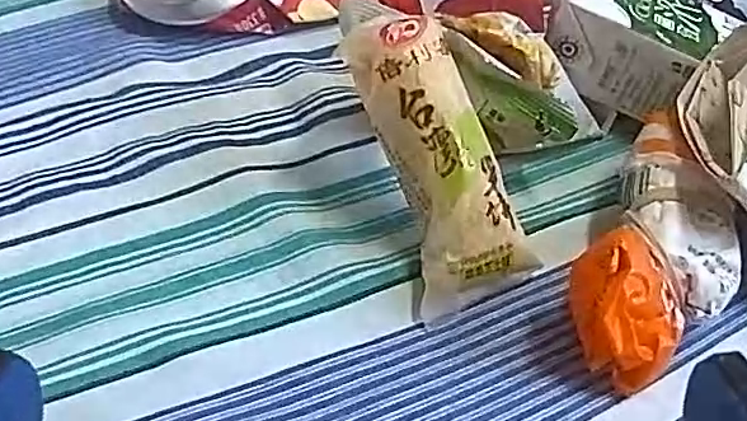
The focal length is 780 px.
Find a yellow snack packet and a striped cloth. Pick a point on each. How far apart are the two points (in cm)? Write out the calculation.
Yellow snack packet: at (445, 167), depth ~ 23.2 cm
Striped cloth: at (146, 211), depth ~ 25.9 cm
Offset across the image ~ 10.0 cm
Depth offset = 25.9 - 23.2 = 2.7 cm
Straight-line distance = sqrt(offset across the image**2 + depth offset**2) = sqrt(10.0**2 + 2.7**2) = 10.4 cm
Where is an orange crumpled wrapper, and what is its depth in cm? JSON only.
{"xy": [623, 313], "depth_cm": 20.9}
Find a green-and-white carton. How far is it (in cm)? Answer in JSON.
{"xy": [642, 27], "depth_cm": 27.8}
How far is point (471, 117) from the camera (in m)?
0.236
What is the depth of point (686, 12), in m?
0.291
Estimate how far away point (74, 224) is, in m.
0.251
